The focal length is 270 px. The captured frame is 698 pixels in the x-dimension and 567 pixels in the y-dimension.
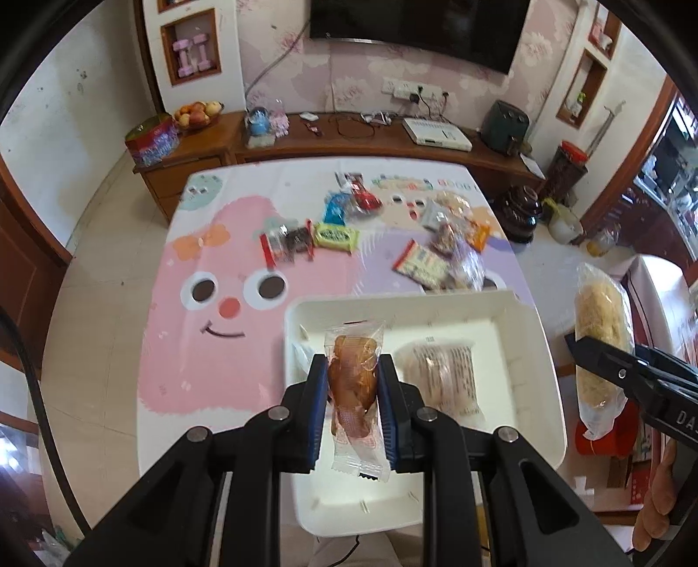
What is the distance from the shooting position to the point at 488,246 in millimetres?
448

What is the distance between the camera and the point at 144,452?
248mm

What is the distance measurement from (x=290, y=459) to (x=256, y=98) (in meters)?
1.599

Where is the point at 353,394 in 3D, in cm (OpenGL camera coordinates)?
(0.3, -4.2, -11.0)

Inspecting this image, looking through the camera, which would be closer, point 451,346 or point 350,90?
point 451,346

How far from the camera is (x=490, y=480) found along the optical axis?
0.056m

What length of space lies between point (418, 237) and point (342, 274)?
0.501ft

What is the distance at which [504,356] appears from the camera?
34.5cm

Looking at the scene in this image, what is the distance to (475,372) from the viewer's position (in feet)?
1.101

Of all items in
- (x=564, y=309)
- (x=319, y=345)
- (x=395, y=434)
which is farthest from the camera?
(x=564, y=309)

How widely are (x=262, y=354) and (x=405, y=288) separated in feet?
0.731

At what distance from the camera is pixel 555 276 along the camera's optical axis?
1.289 m

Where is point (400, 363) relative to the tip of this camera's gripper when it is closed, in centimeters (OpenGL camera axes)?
(6.7, -4.9, -19.2)

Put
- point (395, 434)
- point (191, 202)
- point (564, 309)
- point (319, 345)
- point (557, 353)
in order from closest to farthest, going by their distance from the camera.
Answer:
point (395, 434)
point (319, 345)
point (191, 202)
point (557, 353)
point (564, 309)

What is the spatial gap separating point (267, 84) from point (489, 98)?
4.180 feet

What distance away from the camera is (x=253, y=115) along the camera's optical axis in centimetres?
100.6

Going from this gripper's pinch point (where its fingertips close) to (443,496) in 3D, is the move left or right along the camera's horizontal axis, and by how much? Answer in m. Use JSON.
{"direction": "right", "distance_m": 0.022}

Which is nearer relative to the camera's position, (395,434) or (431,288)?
(395,434)

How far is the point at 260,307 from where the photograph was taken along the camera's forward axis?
0.365 metres

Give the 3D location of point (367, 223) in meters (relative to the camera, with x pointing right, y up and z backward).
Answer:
(0.034, 0.123, -0.448)

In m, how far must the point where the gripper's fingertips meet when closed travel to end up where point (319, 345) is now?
0.215

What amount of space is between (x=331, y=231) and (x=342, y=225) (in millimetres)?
27

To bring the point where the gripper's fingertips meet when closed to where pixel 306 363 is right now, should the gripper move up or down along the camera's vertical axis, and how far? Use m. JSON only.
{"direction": "down", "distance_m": 0.037}

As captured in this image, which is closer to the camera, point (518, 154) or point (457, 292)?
point (457, 292)

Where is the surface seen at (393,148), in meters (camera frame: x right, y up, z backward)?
(0.214, 0.682, -1.093)

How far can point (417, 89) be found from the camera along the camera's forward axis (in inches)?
44.11

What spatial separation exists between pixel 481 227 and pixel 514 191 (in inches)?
42.38
